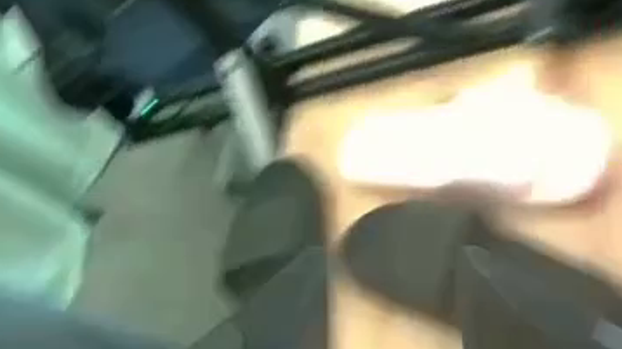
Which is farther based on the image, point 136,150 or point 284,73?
point 136,150

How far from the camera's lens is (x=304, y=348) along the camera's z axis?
0.241 feet

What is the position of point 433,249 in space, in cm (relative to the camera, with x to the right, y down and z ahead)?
(10.4, 6.3, 47.1)

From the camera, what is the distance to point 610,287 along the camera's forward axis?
0.407m

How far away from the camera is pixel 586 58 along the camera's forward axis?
511mm

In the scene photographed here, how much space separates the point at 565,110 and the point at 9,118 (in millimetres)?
2104

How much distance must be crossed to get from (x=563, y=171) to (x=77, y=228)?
2.127 m

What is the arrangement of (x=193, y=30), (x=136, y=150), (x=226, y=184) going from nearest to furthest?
(x=193, y=30) → (x=226, y=184) → (x=136, y=150)

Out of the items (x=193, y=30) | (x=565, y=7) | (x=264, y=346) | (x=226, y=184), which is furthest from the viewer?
(x=226, y=184)

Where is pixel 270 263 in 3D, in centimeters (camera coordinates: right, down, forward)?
(-3.6, 8.1, 52.2)

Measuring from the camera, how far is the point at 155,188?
2.192 metres

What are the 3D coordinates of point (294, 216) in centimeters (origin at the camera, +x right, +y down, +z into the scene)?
(-1.5, 4.0, 54.4)

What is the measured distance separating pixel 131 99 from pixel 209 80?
4.40 inches

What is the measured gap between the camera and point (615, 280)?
41.1 centimetres

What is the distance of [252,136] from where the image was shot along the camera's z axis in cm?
64.8

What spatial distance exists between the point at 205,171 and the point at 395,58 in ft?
4.990

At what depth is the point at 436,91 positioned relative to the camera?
1.932 feet

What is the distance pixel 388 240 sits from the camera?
0.504 metres

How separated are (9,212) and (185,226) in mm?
633

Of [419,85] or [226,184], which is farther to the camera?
[226,184]

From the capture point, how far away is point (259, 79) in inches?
25.83

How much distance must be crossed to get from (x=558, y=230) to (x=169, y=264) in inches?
65.34

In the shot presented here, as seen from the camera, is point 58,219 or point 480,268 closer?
point 480,268
